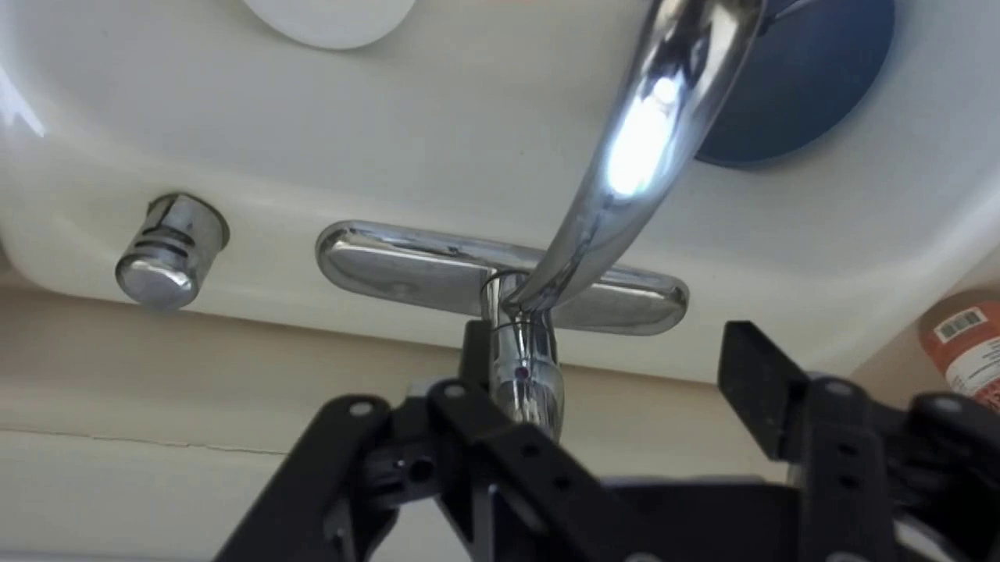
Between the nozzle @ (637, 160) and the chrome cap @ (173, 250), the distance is 259 mm.
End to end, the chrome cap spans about 66 mm.
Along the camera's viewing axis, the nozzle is 162 mm out.
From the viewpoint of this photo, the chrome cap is 306 mm away.
